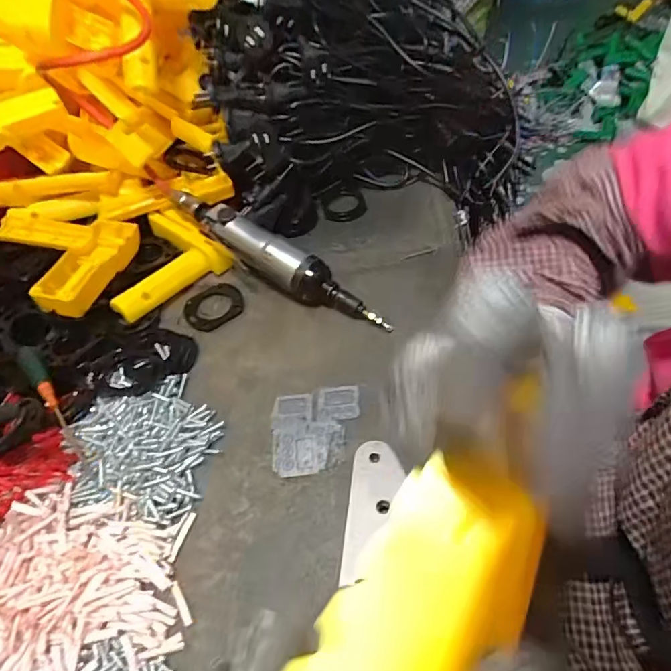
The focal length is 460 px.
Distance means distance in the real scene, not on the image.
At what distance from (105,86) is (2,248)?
205 millimetres

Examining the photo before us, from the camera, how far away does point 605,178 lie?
318 mm

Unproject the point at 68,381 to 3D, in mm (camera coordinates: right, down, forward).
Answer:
(-230, 40, 394)

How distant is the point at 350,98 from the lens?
0.481 metres

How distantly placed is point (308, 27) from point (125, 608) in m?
0.546

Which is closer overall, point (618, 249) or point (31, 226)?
point (618, 249)

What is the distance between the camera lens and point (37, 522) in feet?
1.045

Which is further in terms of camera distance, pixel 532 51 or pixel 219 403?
pixel 532 51

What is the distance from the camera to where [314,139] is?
1.614 feet

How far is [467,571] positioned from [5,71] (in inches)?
23.59

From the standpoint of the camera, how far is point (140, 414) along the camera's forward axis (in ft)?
1.203

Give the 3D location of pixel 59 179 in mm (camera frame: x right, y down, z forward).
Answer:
(-298, -169, 494)

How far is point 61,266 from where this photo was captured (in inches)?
17.68

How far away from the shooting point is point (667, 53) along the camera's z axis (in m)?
1.148

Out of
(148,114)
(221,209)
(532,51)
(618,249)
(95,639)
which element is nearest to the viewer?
(95,639)

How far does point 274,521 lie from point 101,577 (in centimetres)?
11.6

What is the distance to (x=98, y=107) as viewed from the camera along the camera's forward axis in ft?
1.623

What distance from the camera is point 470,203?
0.523 meters

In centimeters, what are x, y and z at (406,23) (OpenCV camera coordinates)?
(8.1, -35.6, 52.2)

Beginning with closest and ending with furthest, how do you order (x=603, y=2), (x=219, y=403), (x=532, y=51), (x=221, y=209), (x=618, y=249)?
(x=618, y=249) → (x=219, y=403) → (x=221, y=209) → (x=532, y=51) → (x=603, y=2)

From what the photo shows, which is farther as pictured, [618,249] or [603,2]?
[603,2]

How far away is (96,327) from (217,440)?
0.588 feet

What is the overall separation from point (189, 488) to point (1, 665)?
138 mm
